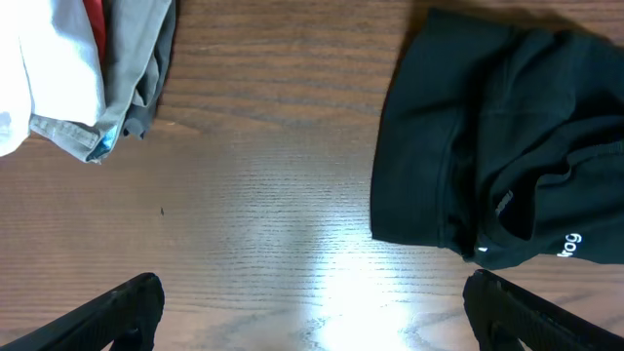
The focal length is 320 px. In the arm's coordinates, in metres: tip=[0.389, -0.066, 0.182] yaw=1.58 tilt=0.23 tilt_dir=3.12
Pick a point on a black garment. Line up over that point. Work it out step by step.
Black garment: pixel (499, 169)
Spot straight below the gripper: (311, 165)
Error right in the picture: about 0.139 m
Error up in the picture: about 0.010 m
Picture right, in the arm's axes = (cos(yaw), sin(yaw)) = (cos(1.58), sin(1.58)) = (-0.009, 1.000)
Picture up, in the arm's axes = (-sin(yaw), cos(yaw)) = (-1.000, -0.009)
Move = error right * picture right + error up * picture up = 0.139 * (-0.009, 1.000) + 0.010 * (-1.000, -0.009) = (-0.011, 0.139) m
Goal = tip + move = (0.389, -0.066) + (-0.011, 0.139) = (0.378, 0.073) m
Length of the move = sqrt((-0.011)^2 + 0.139^2) = 0.139 m
Lined up before the move (within 0.02 m)? 0.139 >= 0.02, so no
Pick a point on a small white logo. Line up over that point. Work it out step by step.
Small white logo: pixel (572, 238)
Spot straight below the gripper: (311, 165)
Error right in the picture: about 0.228 m
Error up in the picture: about -0.056 m
Picture right, in the arm's axes = (cos(yaw), sin(yaw)) = (cos(1.58), sin(1.58)) = (-0.009, 1.000)
Picture up, in the arm's axes = (-sin(yaw), cos(yaw)) = (-1.000, -0.009)
Move = error right * picture right + error up * picture up = 0.228 * (-0.009, 1.000) + (-0.056) * (-1.000, -0.009) = (0.054, 0.229) m
Goal = tip + move = (0.389, -0.066) + (0.054, 0.229) = (0.443, 0.163) m
Length of the move = sqrt(0.054^2 + 0.229^2) = 0.235 m
Lined up before the move (within 0.02 m)? 0.235 >= 0.02, so no
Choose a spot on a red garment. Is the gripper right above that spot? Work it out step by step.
Red garment: pixel (98, 35)
Spot straight below the gripper: (311, 165)
Error right in the picture: about -0.140 m
Error up in the picture: about 0.096 m
Picture right, in the arm's axes = (cos(yaw), sin(yaw)) = (cos(1.58), sin(1.58)) = (-0.009, 1.000)
Picture up, in the arm's axes = (-sin(yaw), cos(yaw)) = (-1.000, -0.009)
Move = error right * picture right + error up * picture up = -0.140 * (-0.009, 1.000) + 0.096 * (-1.000, -0.009) = (-0.095, -0.141) m
Goal = tip + move = (0.389, -0.066) + (-0.095, -0.141) = (0.294, -0.207) m
Length of the move = sqrt((-0.095)^2 + (-0.141)^2) = 0.170 m
Lined up (within 0.02 m)? 0.170 >= 0.02, so no
